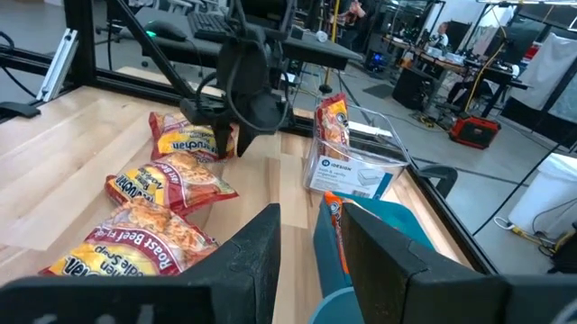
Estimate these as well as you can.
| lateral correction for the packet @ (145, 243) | left |
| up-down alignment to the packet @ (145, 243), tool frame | 9.6 centimetres down |
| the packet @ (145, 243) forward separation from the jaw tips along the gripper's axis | 11.2 centimetres |
